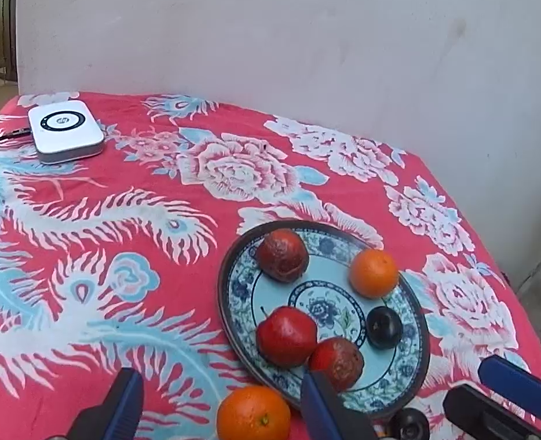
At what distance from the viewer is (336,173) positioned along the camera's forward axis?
0.38 metres

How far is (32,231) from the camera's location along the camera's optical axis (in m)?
0.20

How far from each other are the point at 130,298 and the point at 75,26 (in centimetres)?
30.5

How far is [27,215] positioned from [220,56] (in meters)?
0.27

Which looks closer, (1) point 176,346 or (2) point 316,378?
(2) point 316,378

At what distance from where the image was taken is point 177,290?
20.0 centimetres

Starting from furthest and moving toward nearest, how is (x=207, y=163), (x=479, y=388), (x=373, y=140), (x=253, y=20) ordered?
(x=373, y=140) > (x=253, y=20) > (x=207, y=163) > (x=479, y=388)

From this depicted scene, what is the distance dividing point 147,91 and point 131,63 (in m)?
0.04

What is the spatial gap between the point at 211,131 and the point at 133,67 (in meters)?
0.12

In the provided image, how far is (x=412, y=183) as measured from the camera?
44.1 centimetres

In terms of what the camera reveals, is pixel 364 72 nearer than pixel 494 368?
No

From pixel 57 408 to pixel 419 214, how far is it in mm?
386

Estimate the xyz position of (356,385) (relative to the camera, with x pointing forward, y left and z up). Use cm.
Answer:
(18.6, -5.3, -9.3)

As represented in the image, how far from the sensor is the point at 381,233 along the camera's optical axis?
1.055ft

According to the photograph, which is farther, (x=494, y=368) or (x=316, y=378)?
(x=494, y=368)

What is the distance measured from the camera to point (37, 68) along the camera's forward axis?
309 millimetres

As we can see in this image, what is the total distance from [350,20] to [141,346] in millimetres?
403

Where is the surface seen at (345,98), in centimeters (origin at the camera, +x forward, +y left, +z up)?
(44.1, -10.0, 16.0)

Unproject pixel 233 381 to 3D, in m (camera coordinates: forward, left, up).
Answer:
(0.169, 0.018, -0.083)

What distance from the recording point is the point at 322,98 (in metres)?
0.43

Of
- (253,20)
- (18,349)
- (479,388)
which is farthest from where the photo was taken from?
(253,20)

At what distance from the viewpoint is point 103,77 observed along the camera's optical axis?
34.6 cm

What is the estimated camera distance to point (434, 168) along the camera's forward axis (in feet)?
1.82
